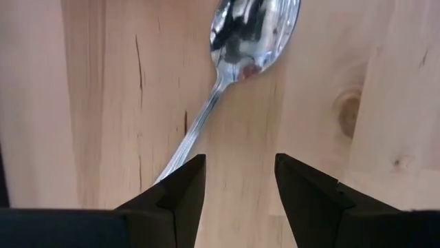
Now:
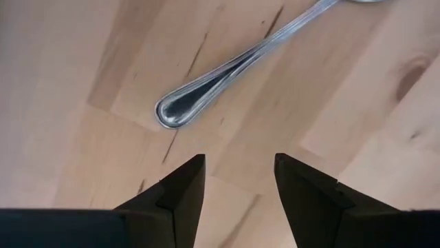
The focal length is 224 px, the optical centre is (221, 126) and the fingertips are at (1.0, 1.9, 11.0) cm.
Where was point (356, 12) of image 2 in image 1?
[252, 85]
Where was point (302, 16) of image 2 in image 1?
[206, 101]
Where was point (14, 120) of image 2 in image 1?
out of view
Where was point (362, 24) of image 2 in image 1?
[264, 91]
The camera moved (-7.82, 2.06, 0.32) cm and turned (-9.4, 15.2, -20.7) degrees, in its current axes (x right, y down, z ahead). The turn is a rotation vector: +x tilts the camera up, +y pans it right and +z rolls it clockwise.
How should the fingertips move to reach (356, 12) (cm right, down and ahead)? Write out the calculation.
In image 1: (252, 85)
Lens distortion: small
Corrected for the turn = (252, 85) rotated by (9.4, -15.2, 20.7) degrees = (213, 50)
Parallax in x = 213 − 356 = -143 px
Pixels from centre = 213 − 221 = -8 px
Depth = (focal length × move right − pixels from centre × move ahead) / parallax = (224 × (-7.82) − (-8) × 0.32) / (-143) = (-1751.68 − (-2.56)) / (-143) = -1749.12 / (-143) = 12.2 cm
Right of the camera ≈ 7.5 cm
Down from the camera ≈ -6.3 cm
Offset = (right, down, depth) − fingertips = (7.5, -6.3, 12.2) − (1.0, 1.9, 11.0) = (6.5, -8.2, 1.2) cm
If I closed now, would that point be between the fingertips? no
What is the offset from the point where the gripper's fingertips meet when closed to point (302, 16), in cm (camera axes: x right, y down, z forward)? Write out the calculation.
In image 1: (206, 101)
Lens distortion: small
Corrected for the turn = (206, 101) rotated by (9.4, -15.2, 20.7) degrees = (161, 46)
Parallax in x = 161 − 302 = -141 px
Pixels from centre = 161 − 221 = -60 px
Depth = (focal length × move right − pixels from centre × move ahead) / parallax = (224 × (-7.82) − (-60) × 0.32) / (-141) = (-1751.68 − (-19.2)) / (-141) = -1732.48 / (-141) = 12.3 cm
Right of the camera = (x − centre x) × depth / focal length = (302 − 221) × 12.3 / 224 = 4.4 cm
Down from the camera = (y − centre y) × depth / focal length = (16 − 126) × 12.3 / 224 = -6.0 cm
Offset = (right, down, depth) − fingertips = (4.4, -6.0, 12.3) − (1.0, 1.9, 11.0) = (3.4, -7.9, 1.3) cm
If I closed now, would that point be between the fingertips? no
